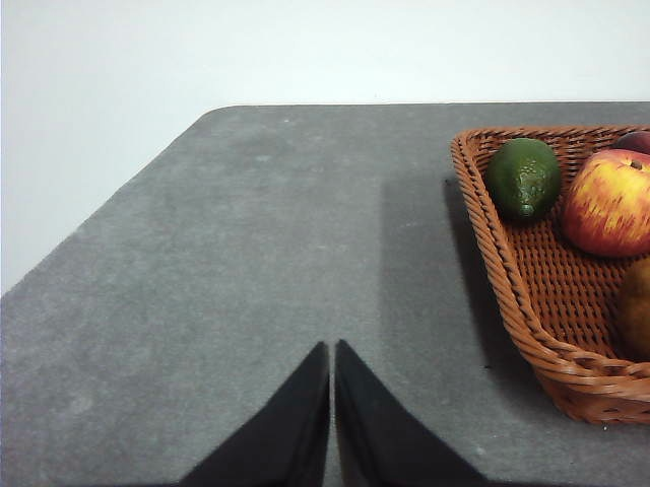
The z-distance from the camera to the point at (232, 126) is twenty-six inches.
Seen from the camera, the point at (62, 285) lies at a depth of fourteen inches.
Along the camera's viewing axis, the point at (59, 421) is ten inches out.
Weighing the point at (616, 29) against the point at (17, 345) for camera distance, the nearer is the point at (17, 345).
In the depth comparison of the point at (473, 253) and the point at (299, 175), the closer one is the point at (473, 253).
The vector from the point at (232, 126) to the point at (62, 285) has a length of fifteen inches.
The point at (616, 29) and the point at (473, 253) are nineteen inches apart.
